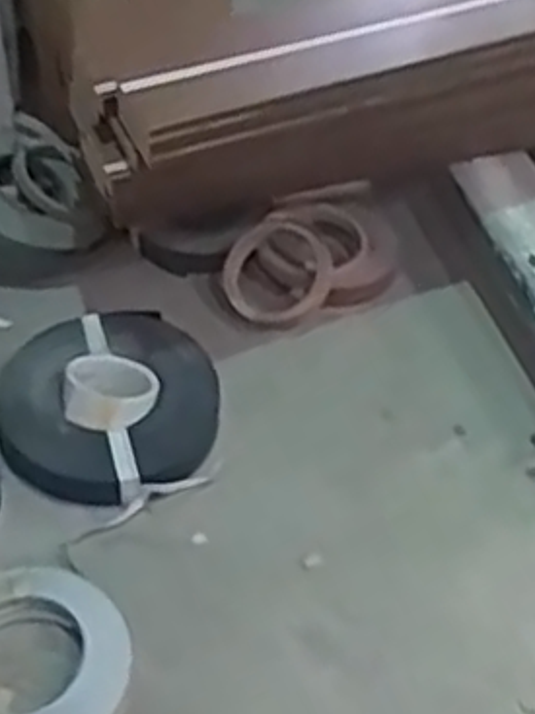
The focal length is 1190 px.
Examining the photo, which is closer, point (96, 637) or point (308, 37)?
point (96, 637)

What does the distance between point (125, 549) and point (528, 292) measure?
2.625 ft

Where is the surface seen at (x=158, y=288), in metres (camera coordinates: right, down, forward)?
(-0.200, -0.125, 2.173)

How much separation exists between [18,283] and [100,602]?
783 mm

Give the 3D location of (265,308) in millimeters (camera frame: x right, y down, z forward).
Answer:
(-4, -87, 2110)

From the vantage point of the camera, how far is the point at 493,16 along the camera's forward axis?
6.076 ft

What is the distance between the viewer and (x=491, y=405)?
193.4 cm

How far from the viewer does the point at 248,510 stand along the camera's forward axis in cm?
181.7

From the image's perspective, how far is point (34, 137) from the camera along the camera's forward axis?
2.319 meters

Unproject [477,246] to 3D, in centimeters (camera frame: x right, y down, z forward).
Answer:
(37.6, -19.8, 212.6)

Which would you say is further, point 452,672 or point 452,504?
point 452,504

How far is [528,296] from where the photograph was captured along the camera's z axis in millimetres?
2007

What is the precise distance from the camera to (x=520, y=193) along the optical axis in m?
2.299

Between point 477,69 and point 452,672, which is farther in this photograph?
point 477,69

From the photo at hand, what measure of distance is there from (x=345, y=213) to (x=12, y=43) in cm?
84.3

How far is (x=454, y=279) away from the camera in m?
2.157

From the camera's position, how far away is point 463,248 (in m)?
2.149

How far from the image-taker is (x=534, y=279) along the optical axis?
201.1cm

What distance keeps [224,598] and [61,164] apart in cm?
98.5

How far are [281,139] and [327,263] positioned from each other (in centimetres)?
34.8

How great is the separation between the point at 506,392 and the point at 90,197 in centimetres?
87.6
